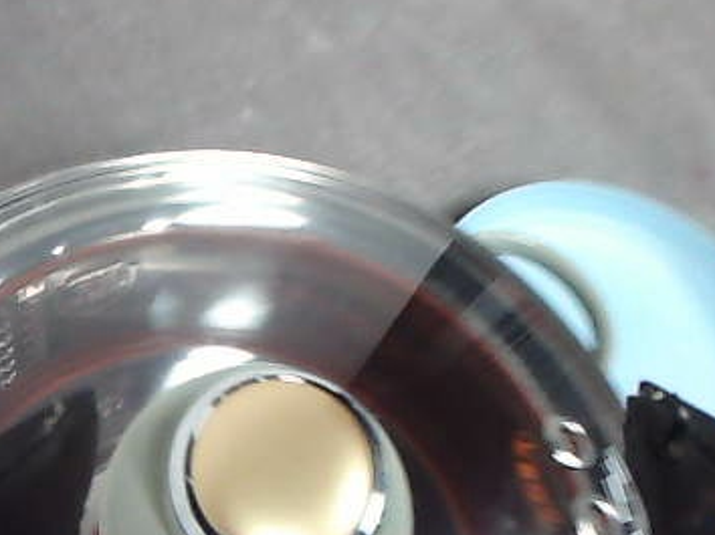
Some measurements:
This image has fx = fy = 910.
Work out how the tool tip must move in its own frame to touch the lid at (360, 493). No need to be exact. The move is 1 millimeter left, 46 millimeters down and 44 millimeters forward.
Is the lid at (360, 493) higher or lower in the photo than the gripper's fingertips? In the photo, the lid at (360, 493) appears lower than the gripper's fingertips.
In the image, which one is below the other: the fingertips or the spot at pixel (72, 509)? In the image, the spot at pixel (72, 509) is below the fingertips.
